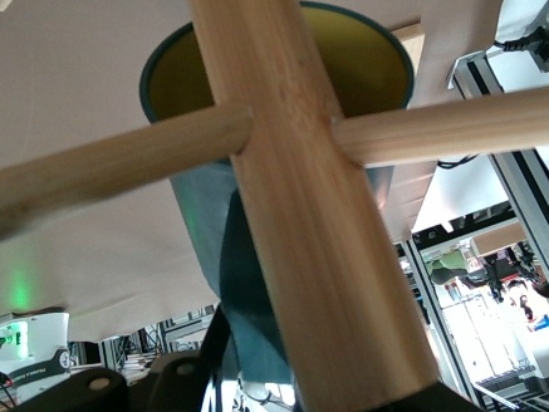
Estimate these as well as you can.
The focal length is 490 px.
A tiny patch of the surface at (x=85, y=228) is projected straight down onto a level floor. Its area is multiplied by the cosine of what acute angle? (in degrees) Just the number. 0
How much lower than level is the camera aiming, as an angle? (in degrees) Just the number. 17
